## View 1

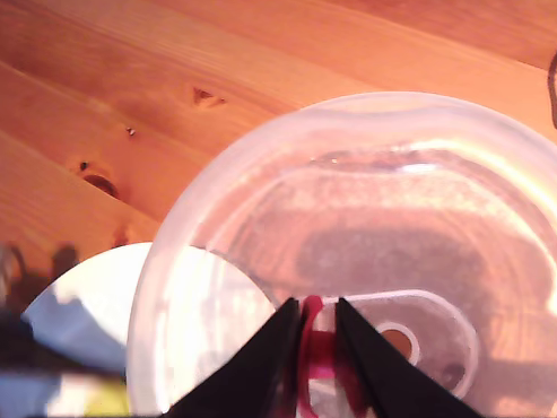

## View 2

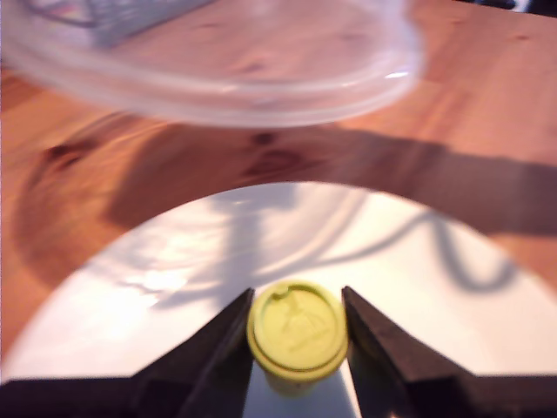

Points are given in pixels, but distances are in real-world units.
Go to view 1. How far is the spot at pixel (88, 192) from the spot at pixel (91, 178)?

roughly 1.0 centimetres

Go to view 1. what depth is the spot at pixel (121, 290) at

roughly 32.0 centimetres

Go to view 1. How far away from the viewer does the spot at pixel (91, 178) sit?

roughly 36.5 centimetres

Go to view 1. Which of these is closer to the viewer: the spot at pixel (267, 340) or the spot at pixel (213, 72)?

the spot at pixel (267, 340)

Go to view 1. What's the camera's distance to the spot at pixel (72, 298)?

roughly 32.6 centimetres

